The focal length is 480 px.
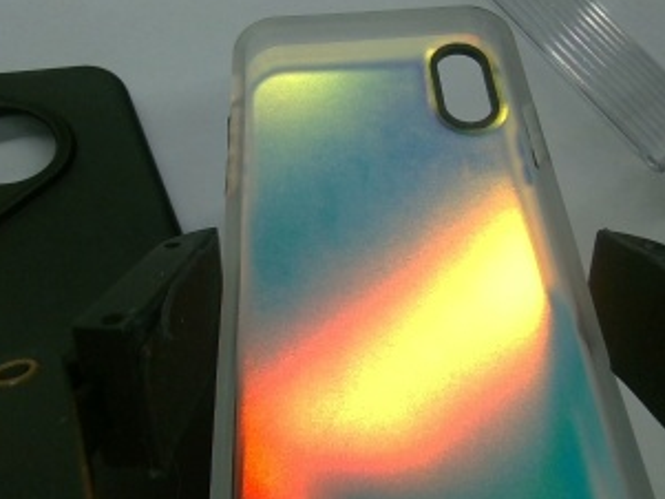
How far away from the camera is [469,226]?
8.9 centimetres

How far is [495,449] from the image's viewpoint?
76 millimetres

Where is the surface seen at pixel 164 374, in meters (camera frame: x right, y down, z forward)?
(-0.025, 0.019, 0.072)

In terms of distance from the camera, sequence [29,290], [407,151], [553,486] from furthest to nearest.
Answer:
[29,290], [407,151], [553,486]

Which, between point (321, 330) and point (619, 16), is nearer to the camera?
point (321, 330)

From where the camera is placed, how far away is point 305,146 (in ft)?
0.324

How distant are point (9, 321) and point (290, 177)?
0.305 ft

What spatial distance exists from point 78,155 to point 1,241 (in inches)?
1.42

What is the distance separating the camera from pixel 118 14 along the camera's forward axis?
20.5 centimetres

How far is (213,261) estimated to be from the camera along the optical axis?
0.090 meters

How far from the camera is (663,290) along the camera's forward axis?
7.8 centimetres

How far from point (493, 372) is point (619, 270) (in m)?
0.032

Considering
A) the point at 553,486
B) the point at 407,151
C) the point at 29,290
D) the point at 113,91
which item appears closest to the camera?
the point at 553,486

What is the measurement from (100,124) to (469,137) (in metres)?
0.130

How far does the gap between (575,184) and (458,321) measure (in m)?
0.189

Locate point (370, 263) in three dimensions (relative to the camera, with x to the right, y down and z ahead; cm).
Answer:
(0.7, 0.3, 8.8)

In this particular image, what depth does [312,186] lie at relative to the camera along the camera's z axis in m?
0.095

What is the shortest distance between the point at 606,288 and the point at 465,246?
0.029 m

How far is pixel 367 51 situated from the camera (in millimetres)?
111

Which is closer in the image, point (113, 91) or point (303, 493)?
point (303, 493)

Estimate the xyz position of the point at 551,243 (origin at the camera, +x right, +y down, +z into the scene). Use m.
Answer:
(0.041, -0.001, 0.088)

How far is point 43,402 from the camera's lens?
0.197 ft

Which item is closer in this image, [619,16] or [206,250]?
[206,250]
